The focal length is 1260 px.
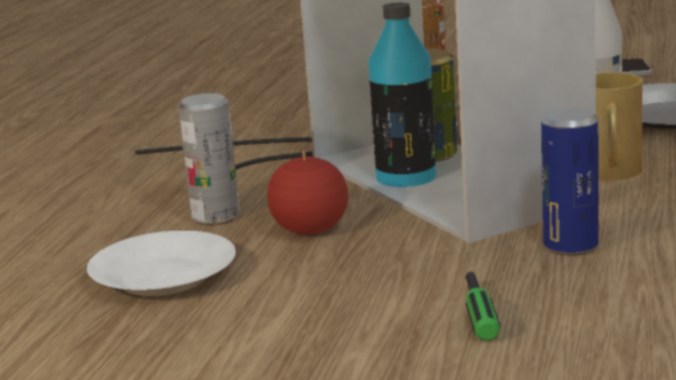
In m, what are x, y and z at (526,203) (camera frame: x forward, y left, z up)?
(1.271, -0.190, -0.014)

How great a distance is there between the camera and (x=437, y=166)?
145.8cm

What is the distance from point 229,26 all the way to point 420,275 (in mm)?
1206

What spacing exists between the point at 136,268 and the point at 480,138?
359mm

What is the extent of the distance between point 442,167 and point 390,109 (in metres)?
0.12

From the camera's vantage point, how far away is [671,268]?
115.6 cm

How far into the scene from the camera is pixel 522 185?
1.26 m

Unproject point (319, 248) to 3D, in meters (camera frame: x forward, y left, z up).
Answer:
(1.263, 0.019, -0.059)

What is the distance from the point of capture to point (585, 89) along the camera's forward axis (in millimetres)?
1269

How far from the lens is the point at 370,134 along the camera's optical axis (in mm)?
1544

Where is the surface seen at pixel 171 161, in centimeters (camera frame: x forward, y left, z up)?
(156.6, 20.7, 3.6)

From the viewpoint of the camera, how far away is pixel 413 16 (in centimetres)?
152.9

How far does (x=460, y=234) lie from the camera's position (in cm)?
125.8

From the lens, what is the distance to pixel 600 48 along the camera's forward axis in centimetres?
143.2

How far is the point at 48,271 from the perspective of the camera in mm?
1257
